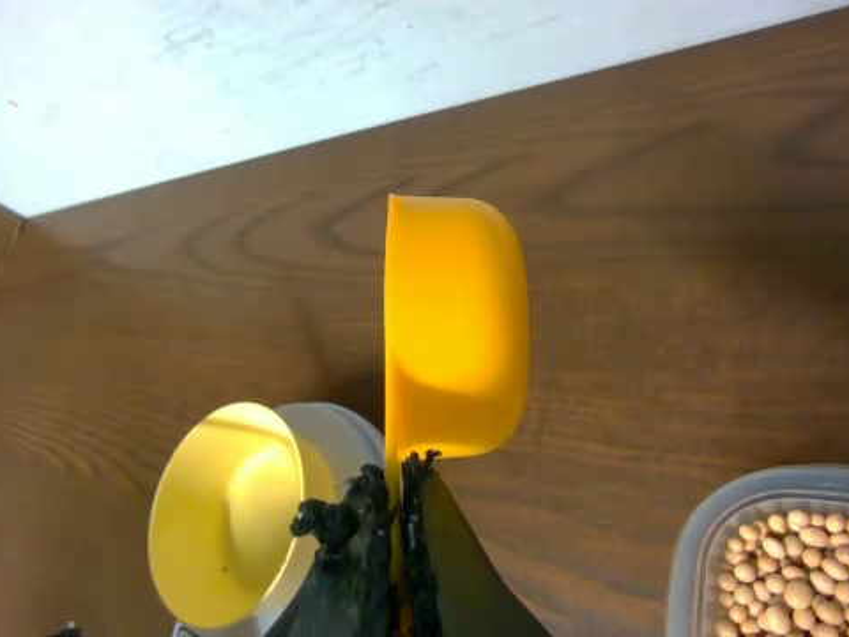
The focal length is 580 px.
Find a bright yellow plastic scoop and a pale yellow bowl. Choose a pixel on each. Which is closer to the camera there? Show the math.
Bright yellow plastic scoop: at (458, 335), depth ≈ 10.0 cm
Pale yellow bowl: at (246, 469), depth ≈ 36.9 cm
Depths: 10.0 < 36.9
Closer: bright yellow plastic scoop
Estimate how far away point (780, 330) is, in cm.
27.5
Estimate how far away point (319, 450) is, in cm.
34.5
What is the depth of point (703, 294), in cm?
30.2
